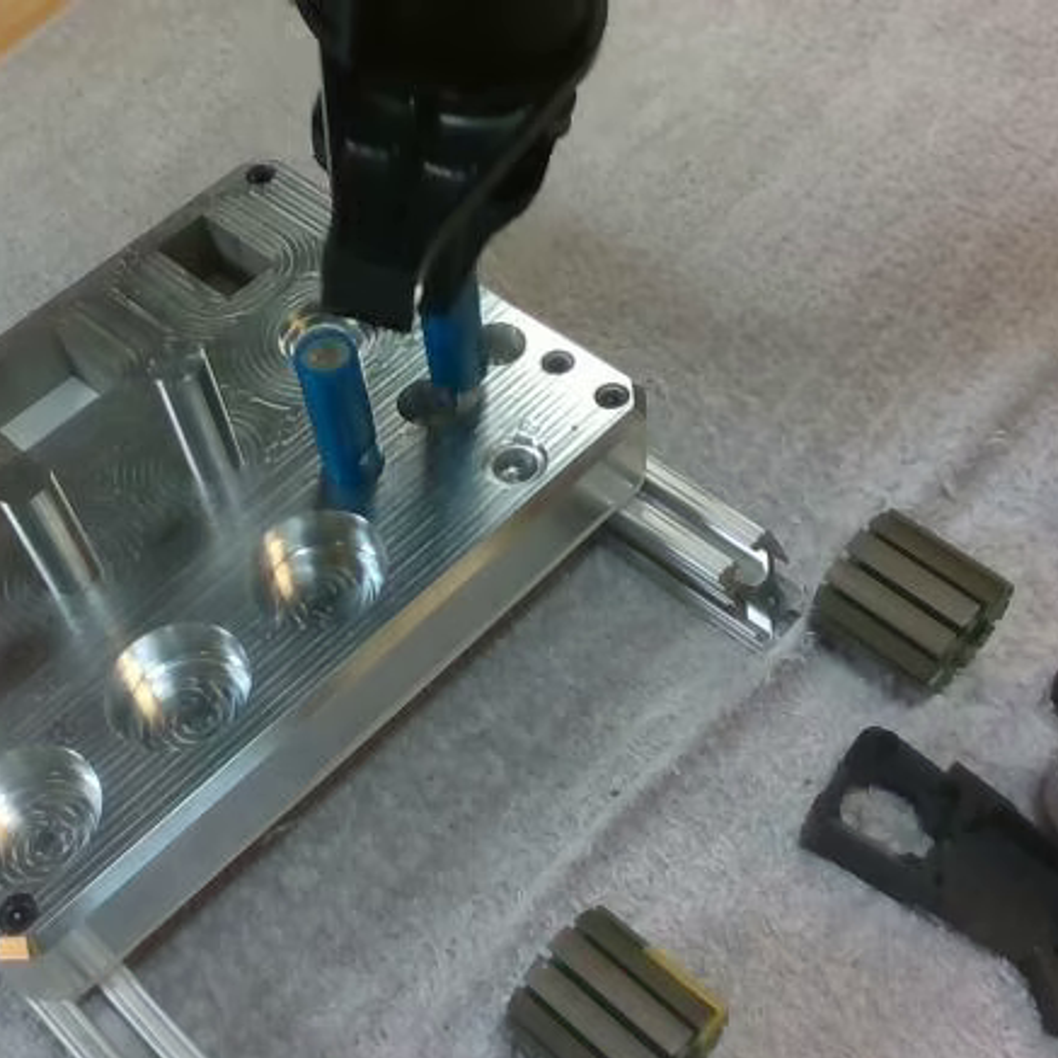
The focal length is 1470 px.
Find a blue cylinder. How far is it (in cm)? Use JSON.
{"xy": [328, 364], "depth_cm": 38.6}
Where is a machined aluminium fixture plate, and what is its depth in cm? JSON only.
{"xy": [129, 630], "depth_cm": 40.0}
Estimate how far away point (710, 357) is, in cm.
49.9
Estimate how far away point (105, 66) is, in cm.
62.4
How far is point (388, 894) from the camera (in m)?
0.406
